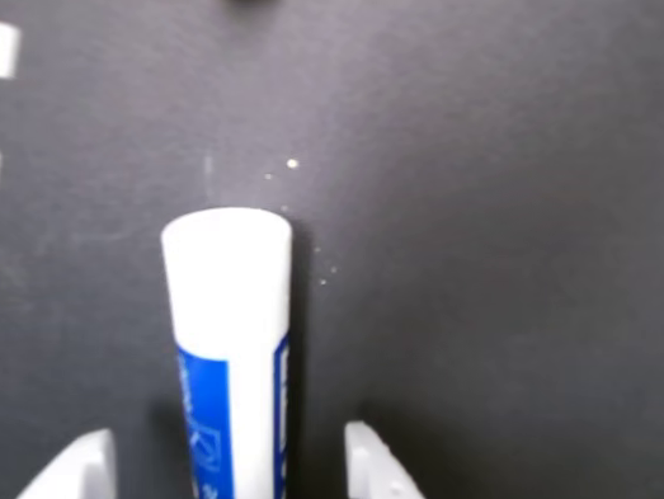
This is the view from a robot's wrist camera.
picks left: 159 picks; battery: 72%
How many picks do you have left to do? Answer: 159 picks
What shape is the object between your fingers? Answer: a long cylinder
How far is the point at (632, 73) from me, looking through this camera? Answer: 6.2 cm
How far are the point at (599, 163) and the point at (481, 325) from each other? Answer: 3.2 cm
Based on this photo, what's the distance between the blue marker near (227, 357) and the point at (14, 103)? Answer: 5.2 cm
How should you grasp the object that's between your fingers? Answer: gently, across its sides
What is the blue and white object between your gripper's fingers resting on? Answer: a dark grey surface
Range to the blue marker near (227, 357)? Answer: 6.4 cm
